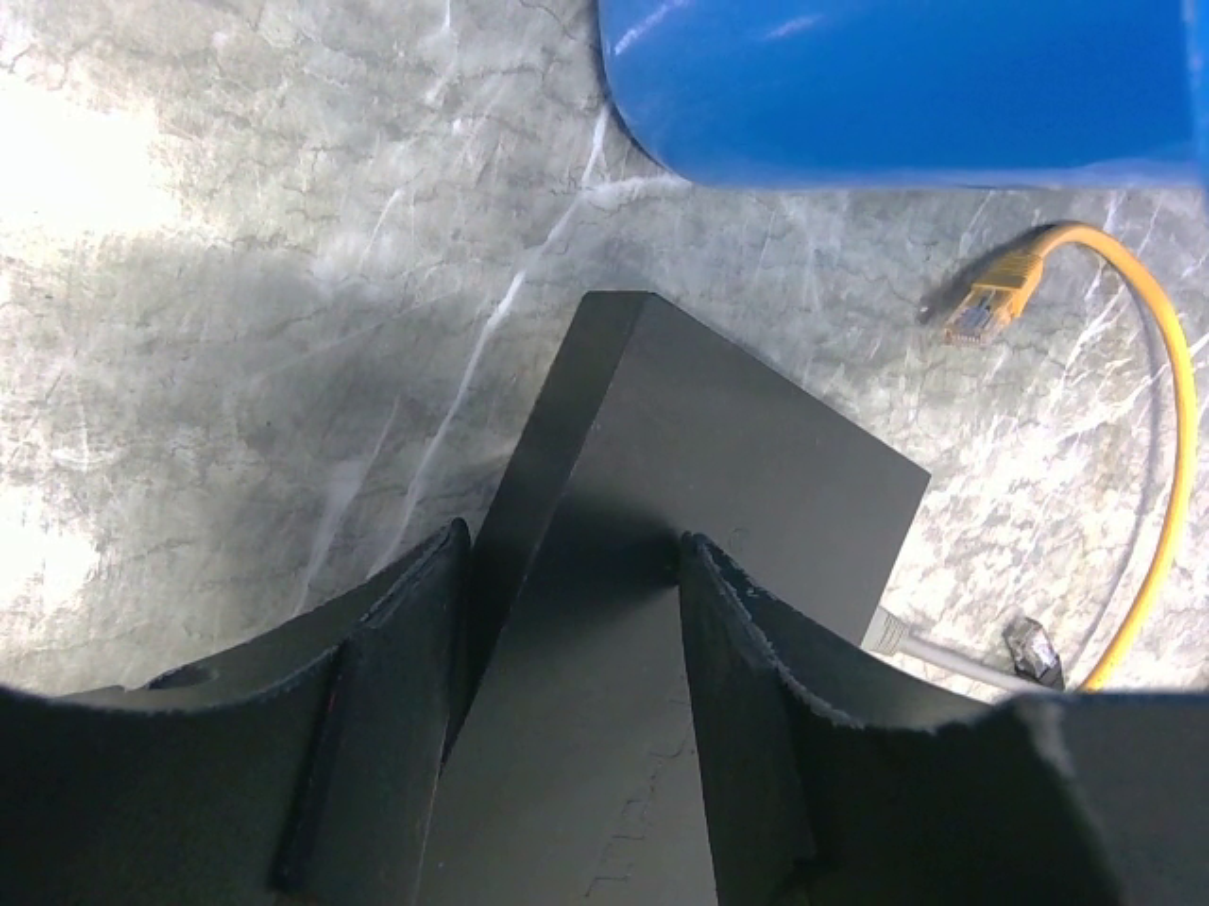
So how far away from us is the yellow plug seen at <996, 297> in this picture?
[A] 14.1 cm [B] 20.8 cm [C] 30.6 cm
B
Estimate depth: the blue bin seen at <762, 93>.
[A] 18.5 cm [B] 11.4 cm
B
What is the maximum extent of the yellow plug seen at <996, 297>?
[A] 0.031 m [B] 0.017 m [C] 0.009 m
A
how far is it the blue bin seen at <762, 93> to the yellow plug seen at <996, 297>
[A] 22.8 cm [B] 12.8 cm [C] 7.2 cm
B
